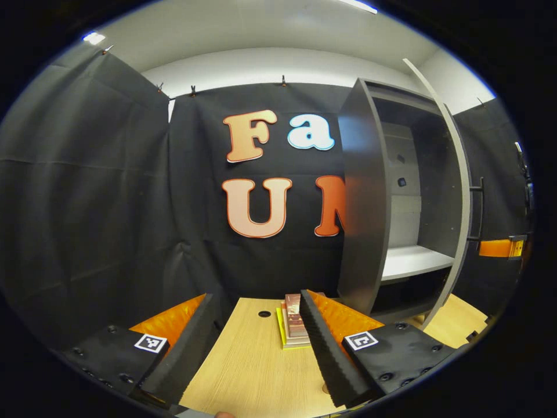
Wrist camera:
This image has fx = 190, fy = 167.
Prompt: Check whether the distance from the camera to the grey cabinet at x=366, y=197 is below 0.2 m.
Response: No

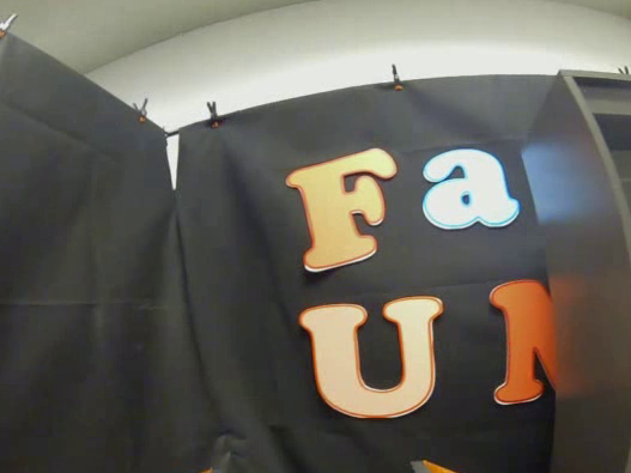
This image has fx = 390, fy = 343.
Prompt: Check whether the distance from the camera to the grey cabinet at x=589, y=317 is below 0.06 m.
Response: No

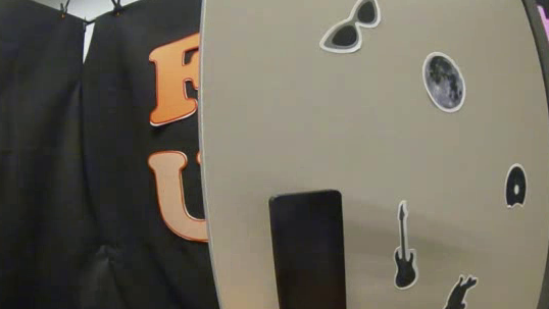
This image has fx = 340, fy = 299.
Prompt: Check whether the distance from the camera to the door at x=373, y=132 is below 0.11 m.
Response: No

